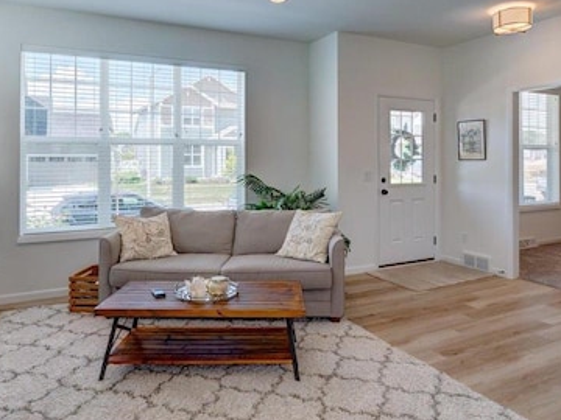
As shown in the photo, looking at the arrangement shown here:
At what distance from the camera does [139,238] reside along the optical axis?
359 cm

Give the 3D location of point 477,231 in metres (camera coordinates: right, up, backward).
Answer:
(2.31, -0.22, -5.03)

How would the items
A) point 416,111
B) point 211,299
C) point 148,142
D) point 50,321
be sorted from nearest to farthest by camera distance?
point 211,299 < point 50,321 < point 148,142 < point 416,111

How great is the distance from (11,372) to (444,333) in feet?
9.55

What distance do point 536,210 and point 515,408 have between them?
4933 millimetres

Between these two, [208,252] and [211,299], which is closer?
[211,299]

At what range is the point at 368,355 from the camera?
9.54ft

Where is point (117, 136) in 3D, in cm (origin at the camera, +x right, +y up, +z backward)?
(-166, 77, -427)

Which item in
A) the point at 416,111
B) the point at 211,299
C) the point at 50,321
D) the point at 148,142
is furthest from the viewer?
the point at 416,111

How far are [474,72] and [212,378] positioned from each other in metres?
4.39

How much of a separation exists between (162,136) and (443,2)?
305 cm

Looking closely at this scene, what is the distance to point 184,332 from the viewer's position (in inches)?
116

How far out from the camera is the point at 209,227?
396 cm

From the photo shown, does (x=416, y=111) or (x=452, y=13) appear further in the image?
(x=416, y=111)

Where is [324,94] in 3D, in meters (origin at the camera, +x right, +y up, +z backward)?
(0.52, 1.38, -4.87)

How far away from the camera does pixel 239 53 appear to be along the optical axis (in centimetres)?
471

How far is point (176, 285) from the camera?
301 centimetres

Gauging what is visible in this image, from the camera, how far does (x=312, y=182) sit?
516 centimetres

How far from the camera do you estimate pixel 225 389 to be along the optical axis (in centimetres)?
250

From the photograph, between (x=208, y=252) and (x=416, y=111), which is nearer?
(x=208, y=252)

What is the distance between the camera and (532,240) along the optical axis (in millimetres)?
6345

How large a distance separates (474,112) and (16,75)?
4856 millimetres

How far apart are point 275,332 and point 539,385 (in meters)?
1.59
